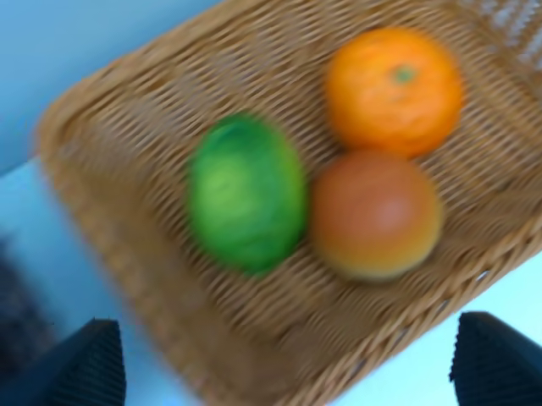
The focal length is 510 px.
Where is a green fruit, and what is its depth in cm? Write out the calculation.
Location: (246, 193)
Endpoints: (188, 193), (305, 193)
Size in pixels = 305 − 188 = 117 px
True size ≈ 6.0 cm
Depth = focal length × true size / size in pixels = 510 × 6.0 / 117 = 26.2 cm
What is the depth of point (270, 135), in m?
0.266
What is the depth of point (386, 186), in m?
0.255
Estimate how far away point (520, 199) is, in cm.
28.7
